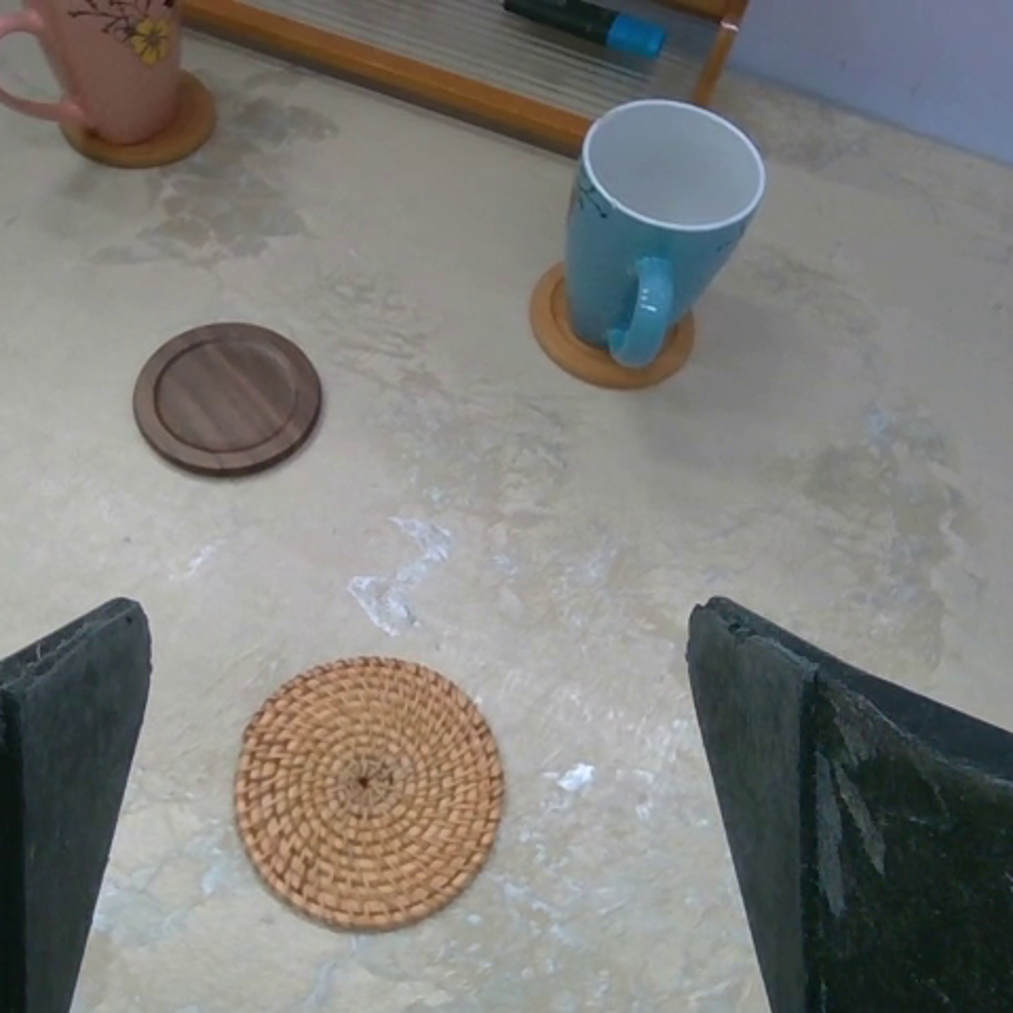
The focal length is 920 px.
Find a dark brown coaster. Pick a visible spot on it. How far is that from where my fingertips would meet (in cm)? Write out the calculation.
Where the fingertips would meet: at (418, 615), depth ≈ 15.0 cm
Dark brown coaster: at (228, 395), depth ≈ 44.6 cm
Forward = object depth − fingertip depth = 44.6 − 15.0 = 29.6 cm
Right of the fingertips ≈ -9.5 cm
Down from the fingertips ≈ -7.7 cm
Straight-line distance = √(forward² + right² + down²) = √(29.6² + (-9.5)² + (-7.7)²) = 32.0 cm
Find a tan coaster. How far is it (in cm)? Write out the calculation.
Location: (370, 775)
Edge pixels: (370, 659), (370, 929)
Apparent size = 929 − 659 = 270 px
Real size ≈ 10.5 cm
Distance from the camera = focal length × real size / apparent size = 920 × 10.5 / 270 = 35.8 cm
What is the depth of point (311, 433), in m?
0.446
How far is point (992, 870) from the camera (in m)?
0.070
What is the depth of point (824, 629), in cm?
42.0
